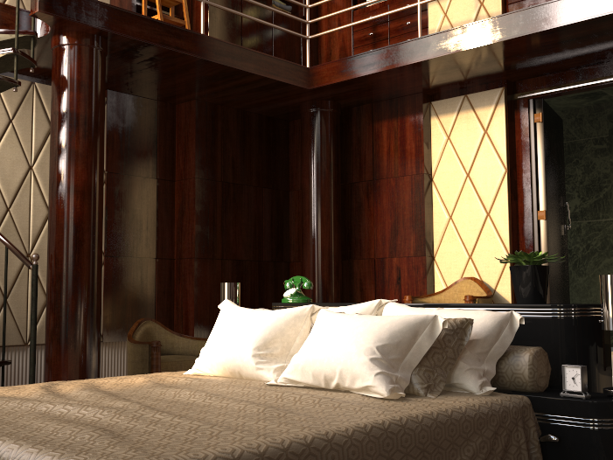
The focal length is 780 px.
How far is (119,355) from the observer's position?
5.55m

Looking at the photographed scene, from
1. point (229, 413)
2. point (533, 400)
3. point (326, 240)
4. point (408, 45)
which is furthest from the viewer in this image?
point (326, 240)

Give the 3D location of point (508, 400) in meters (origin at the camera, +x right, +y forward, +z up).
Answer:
(0.63, 2.45, -0.53)

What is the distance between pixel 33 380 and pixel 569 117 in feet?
16.2

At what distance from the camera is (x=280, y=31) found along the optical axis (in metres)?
6.39

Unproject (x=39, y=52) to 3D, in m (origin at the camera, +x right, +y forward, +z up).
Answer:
(-1.66, 4.72, 1.10)

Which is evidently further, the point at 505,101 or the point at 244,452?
the point at 505,101

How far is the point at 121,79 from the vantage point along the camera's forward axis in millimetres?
5330

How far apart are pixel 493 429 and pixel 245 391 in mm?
758

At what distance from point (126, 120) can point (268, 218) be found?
1.44 metres

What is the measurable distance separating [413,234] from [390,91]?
3.52ft

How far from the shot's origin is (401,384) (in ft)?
7.97

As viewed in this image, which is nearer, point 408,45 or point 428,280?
point 408,45

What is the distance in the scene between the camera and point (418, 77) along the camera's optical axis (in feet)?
17.8

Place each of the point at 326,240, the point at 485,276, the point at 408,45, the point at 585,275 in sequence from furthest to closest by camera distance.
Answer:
the point at 585,275 > the point at 326,240 > the point at 485,276 > the point at 408,45

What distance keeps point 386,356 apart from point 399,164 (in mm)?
3602

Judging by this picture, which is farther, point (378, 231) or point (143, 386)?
point (378, 231)

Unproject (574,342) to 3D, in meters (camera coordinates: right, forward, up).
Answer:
(0.94, 2.80, -0.40)

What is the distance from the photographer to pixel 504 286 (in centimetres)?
539

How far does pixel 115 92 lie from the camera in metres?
5.64

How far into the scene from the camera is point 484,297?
199 inches

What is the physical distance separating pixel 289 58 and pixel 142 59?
72.9 inches

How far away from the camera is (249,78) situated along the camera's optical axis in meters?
5.36
